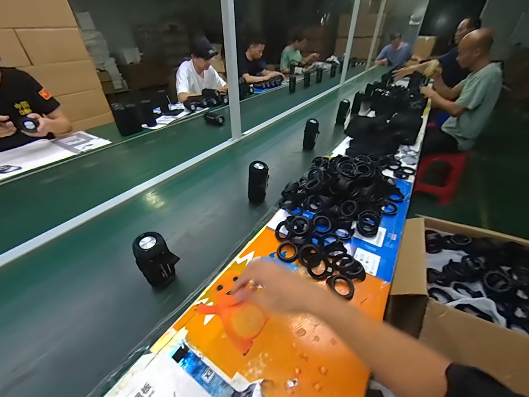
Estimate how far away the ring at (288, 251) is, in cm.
63.9
